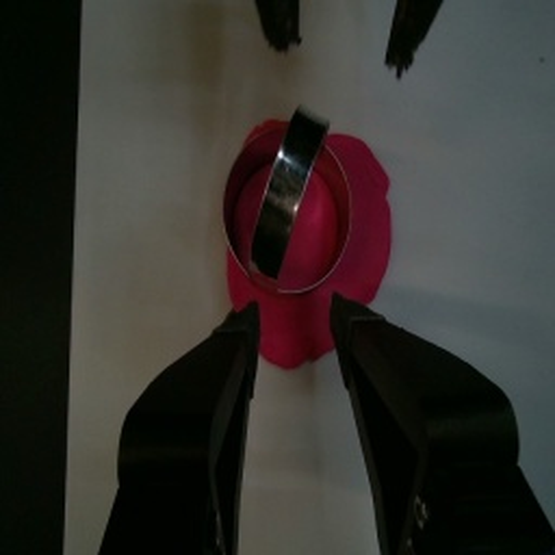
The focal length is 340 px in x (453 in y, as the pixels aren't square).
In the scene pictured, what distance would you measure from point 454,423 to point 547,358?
148mm

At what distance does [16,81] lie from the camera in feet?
0.62

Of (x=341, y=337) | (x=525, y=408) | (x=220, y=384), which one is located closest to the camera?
(x=220, y=384)

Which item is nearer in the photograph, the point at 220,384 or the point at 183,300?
the point at 220,384

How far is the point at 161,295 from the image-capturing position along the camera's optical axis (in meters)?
0.18

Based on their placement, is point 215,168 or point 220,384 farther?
point 215,168

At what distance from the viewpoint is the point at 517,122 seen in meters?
0.18

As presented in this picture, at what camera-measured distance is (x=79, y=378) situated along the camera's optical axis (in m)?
0.18

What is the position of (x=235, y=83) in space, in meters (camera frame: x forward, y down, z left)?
(0.185, -0.079, 0.023)

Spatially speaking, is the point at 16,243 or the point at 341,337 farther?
the point at 16,243

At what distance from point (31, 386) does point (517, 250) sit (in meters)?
0.27

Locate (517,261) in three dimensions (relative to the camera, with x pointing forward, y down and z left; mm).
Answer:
(178, -6, -127)

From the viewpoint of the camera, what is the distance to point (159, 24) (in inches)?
7.36

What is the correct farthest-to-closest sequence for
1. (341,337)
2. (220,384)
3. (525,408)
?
1. (525,408)
2. (341,337)
3. (220,384)

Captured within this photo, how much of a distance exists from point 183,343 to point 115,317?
39mm

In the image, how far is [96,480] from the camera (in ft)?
0.60

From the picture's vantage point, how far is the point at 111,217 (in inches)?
7.32

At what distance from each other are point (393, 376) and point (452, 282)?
0.11 meters

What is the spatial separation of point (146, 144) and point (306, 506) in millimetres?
171

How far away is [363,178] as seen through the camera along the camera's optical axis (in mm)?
177

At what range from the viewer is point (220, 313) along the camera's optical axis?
183 mm

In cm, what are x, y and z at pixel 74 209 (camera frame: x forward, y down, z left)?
(18.7, -2.8, 11.2)

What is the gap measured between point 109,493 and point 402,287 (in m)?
0.18
